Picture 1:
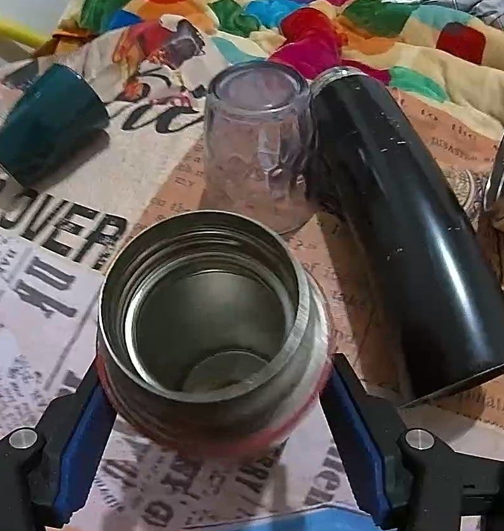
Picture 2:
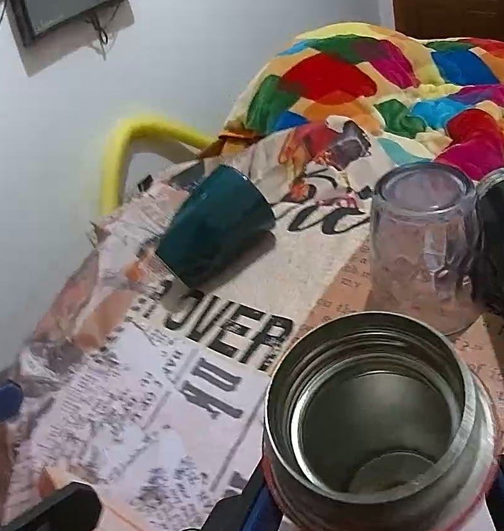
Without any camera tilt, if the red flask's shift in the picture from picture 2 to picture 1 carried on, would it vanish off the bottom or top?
Top
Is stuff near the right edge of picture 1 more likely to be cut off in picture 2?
Yes
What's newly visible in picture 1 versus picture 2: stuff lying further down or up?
Down
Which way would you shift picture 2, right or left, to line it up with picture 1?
Left
